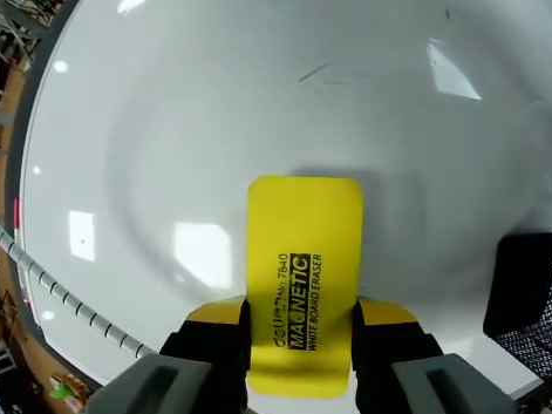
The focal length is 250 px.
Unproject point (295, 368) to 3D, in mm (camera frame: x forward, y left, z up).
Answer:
(90, -7, -70)

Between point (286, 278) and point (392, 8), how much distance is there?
0.184m

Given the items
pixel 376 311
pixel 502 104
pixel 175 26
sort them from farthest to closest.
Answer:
pixel 175 26 → pixel 502 104 → pixel 376 311

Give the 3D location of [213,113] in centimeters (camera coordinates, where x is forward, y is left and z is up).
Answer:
(13.6, 3.8, 5.5)

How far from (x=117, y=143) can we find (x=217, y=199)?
0.307 ft

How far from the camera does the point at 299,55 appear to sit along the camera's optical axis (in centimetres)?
12.8

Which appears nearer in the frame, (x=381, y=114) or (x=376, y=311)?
(x=376, y=311)

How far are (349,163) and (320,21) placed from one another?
0.098 metres

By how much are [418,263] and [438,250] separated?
1.4 cm

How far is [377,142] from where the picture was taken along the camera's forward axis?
0.398ft

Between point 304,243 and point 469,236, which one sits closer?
point 304,243

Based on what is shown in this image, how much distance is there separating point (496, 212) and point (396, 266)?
7.7 cm

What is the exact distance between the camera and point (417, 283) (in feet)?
0.386

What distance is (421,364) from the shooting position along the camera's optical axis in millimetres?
50

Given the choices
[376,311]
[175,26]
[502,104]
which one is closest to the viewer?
[376,311]

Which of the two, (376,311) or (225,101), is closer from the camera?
(376,311)

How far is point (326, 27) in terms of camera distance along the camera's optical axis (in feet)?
0.411

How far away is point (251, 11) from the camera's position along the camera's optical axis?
0.133 m

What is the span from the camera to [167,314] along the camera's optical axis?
0.465 ft

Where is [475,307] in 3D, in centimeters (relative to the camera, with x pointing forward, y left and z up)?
(11.0, -12.4, -6.8)

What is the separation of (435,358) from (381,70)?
0.145 meters

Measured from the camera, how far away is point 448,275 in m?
0.114

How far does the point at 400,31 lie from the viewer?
0.117 m
